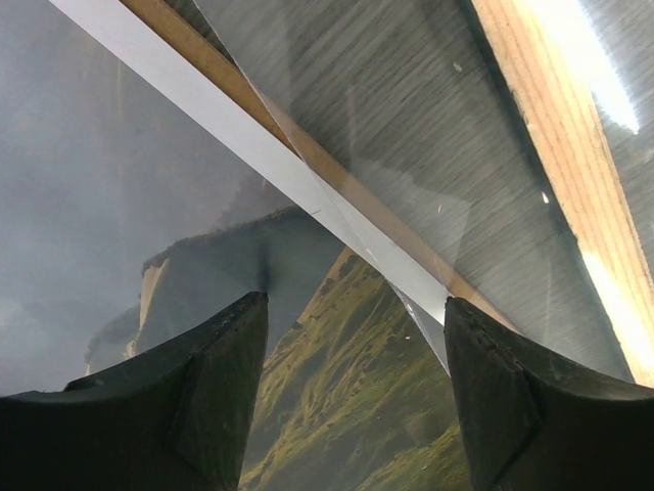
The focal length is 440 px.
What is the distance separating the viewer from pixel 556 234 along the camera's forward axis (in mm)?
140

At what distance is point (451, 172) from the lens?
0.426ft

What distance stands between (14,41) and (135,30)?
31mm

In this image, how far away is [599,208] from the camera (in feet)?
0.414

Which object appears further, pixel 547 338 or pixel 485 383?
pixel 547 338

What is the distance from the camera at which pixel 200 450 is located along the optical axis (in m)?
0.090

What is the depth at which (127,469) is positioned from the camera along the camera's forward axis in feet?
0.208

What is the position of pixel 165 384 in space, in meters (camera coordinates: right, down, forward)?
(-0.027, 0.023, 0.075)

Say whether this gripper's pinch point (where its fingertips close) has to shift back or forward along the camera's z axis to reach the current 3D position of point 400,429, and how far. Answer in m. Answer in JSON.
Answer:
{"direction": "forward", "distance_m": 0.049}

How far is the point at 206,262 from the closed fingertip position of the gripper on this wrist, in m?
0.051

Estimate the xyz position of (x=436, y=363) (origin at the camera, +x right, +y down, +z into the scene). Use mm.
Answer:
(44, 47, 172)

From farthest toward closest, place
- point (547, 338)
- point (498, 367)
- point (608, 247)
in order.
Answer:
point (547, 338), point (608, 247), point (498, 367)

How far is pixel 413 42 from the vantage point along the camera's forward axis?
11.1 cm

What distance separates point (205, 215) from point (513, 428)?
104mm

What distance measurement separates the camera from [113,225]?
14.5 cm

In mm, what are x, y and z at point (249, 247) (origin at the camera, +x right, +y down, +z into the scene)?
(-25, 1, 146)

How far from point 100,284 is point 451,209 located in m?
0.122

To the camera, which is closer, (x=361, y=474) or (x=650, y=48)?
(x=650, y=48)

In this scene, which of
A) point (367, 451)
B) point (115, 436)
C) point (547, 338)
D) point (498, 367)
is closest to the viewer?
point (115, 436)

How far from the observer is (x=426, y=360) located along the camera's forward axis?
0.172 m

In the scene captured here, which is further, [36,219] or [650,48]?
[36,219]

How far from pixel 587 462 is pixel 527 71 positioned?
0.092 meters

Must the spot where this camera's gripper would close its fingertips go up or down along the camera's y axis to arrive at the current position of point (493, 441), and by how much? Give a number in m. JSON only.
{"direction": "down", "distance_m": 0.023}

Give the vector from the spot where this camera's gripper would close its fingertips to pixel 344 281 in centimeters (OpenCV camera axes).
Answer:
(-0.3, -0.6, 0.3)

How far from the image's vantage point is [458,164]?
128 mm

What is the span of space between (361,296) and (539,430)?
0.091 m

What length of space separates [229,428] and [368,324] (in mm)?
68
